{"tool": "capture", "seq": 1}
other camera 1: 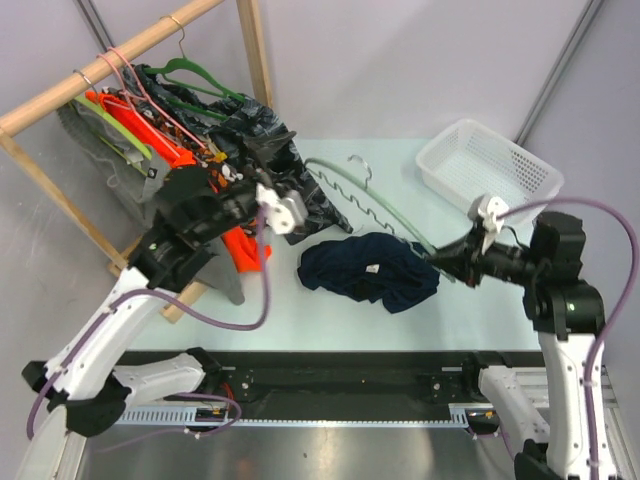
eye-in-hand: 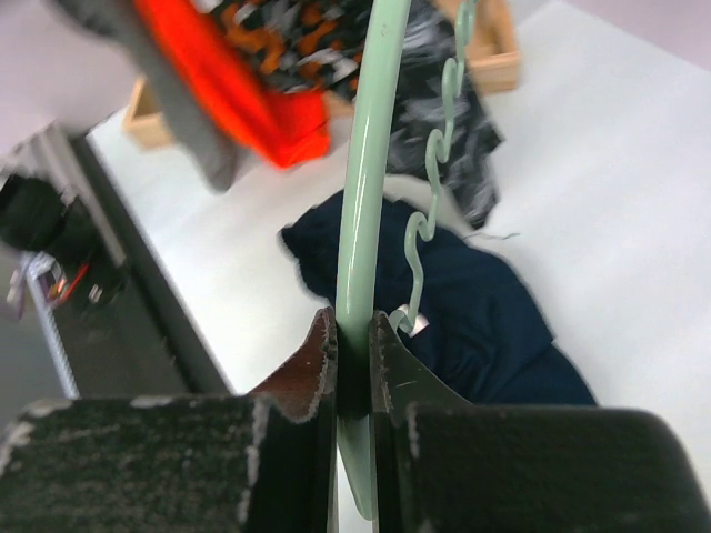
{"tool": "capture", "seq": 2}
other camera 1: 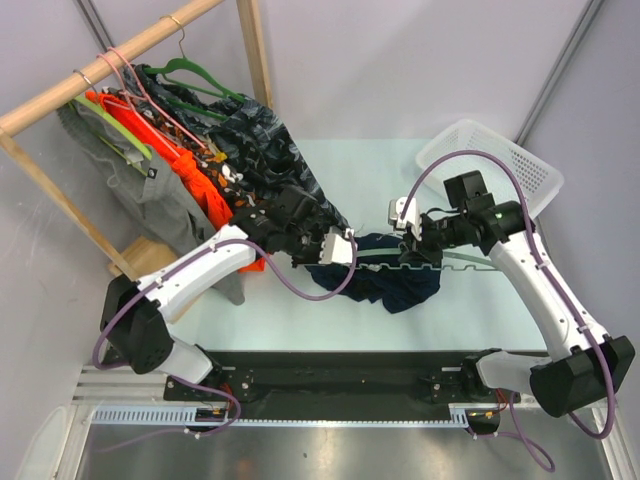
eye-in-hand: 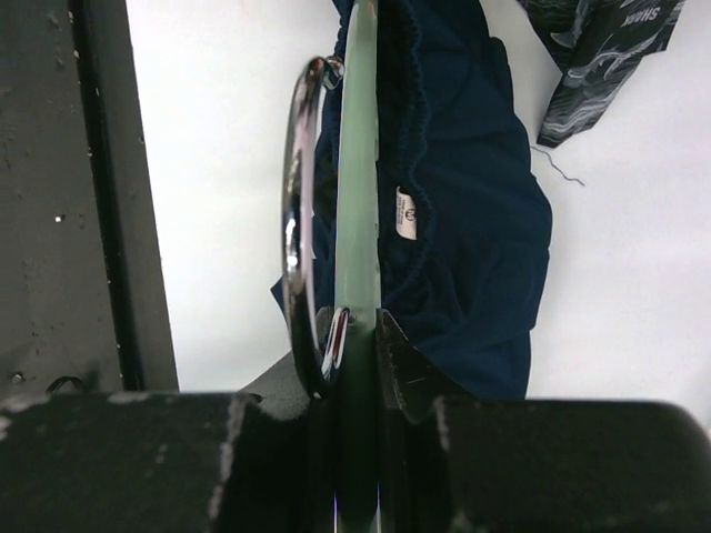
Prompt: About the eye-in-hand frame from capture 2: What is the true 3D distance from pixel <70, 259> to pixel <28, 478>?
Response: Approx. 37.3 centimetres

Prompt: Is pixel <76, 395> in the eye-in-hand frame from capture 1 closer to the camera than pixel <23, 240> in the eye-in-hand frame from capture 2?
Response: No

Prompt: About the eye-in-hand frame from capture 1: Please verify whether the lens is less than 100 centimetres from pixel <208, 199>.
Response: Yes

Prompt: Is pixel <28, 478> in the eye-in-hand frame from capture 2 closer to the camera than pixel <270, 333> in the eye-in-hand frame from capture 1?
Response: Yes

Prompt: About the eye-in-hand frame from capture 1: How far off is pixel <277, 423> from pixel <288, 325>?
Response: Approx. 47.8 centimetres

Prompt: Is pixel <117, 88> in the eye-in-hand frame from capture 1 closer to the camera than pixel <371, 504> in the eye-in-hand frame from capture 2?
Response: No

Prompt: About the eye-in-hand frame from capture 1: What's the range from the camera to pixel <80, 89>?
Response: Approx. 74.8 centimetres

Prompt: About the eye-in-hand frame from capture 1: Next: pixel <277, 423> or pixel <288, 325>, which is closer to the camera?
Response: Pixel <277, 423>

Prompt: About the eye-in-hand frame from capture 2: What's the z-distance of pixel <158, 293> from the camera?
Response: Approx. 35.5 centimetres

